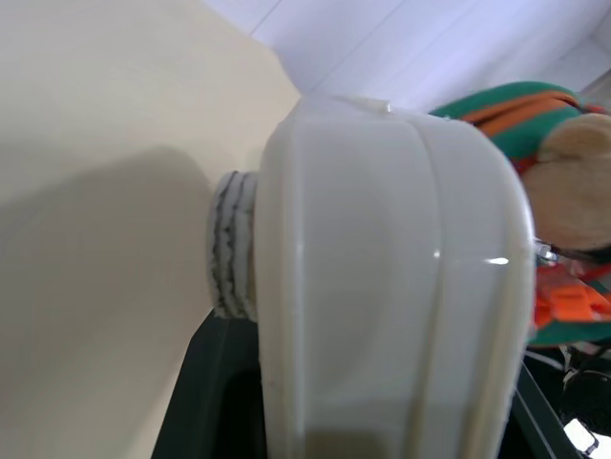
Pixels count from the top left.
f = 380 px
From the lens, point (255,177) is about 6 cm away.
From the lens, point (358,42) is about 78 cm away.
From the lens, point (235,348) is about 6 cm away.
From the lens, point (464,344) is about 6 cm away.
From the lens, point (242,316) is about 6 cm away.
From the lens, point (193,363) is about 6 cm away.
